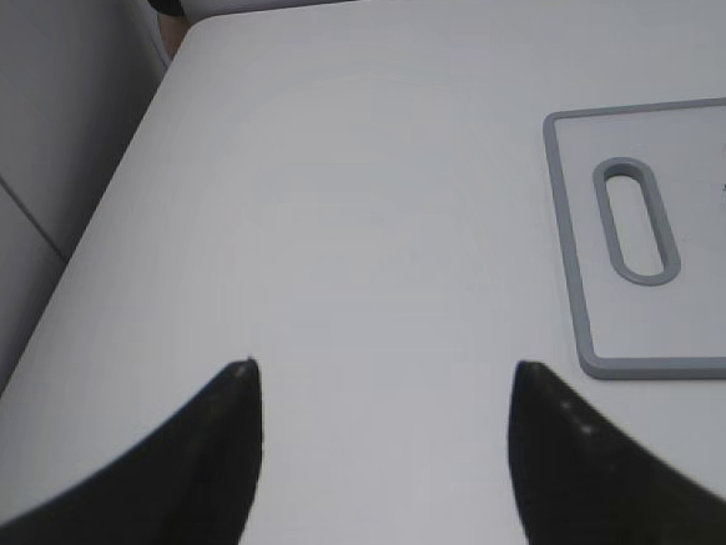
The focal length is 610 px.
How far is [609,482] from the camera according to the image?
0.287 ft

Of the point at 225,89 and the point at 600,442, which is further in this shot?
the point at 225,89

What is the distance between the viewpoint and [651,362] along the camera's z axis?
1.132 ft

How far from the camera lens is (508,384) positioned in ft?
1.173

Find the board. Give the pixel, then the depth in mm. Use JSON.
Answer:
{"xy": [570, 213], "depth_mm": 420}

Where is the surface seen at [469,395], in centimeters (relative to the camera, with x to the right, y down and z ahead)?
(6.2, 7.1, 35.8)

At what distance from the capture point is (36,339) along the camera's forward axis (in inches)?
17.61

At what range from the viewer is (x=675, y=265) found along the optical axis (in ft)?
1.242

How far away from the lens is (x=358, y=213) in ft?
1.519

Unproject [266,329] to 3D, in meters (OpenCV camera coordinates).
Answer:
(-0.065, 0.038, 0.414)

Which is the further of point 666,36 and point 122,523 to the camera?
point 666,36

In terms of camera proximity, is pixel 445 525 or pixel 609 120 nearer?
pixel 445 525

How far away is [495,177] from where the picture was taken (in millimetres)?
459

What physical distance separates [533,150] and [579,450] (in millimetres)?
404

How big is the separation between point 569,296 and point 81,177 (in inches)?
16.90

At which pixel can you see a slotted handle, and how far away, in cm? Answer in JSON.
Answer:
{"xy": [639, 220], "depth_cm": 40.9}

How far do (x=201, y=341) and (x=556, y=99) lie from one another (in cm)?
33.9

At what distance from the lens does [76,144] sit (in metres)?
0.551

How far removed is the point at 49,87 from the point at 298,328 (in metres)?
0.313
